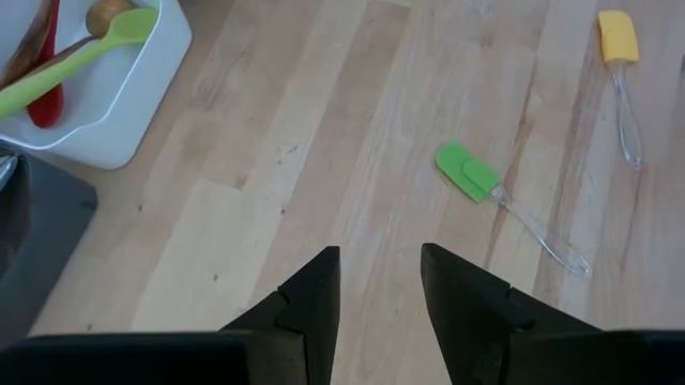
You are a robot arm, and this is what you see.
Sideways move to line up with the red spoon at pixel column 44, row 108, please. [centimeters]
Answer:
left by 31.1
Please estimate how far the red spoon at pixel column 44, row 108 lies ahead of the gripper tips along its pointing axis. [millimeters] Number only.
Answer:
254
